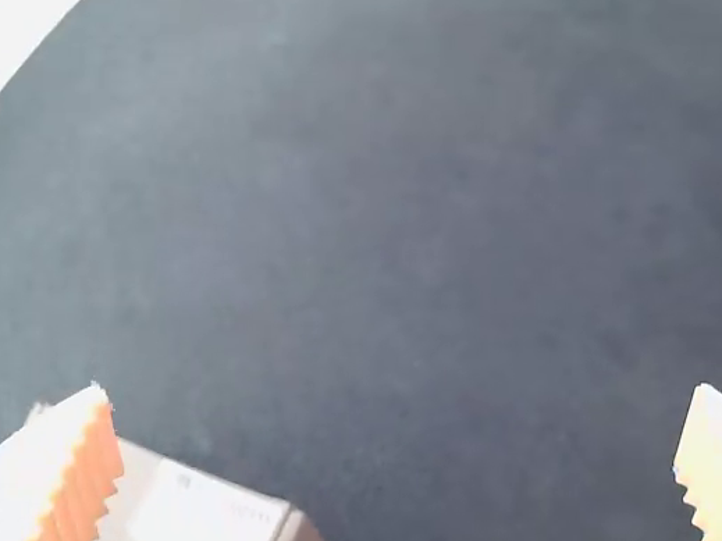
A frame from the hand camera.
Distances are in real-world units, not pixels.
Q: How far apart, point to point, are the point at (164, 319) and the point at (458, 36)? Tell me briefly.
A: Roughly 396mm.
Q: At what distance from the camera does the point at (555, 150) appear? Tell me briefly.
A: Around 591mm.
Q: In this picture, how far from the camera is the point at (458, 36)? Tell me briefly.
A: Estimated at 718mm.
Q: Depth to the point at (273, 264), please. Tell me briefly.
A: 561mm from the camera.
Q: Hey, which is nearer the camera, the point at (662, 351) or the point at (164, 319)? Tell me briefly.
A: I'd say the point at (662, 351).
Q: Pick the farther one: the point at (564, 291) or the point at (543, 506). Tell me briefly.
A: The point at (564, 291) is farther.
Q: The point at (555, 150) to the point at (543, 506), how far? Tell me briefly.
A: About 299mm apart.
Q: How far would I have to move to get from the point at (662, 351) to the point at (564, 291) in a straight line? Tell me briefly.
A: I'd say 81mm.
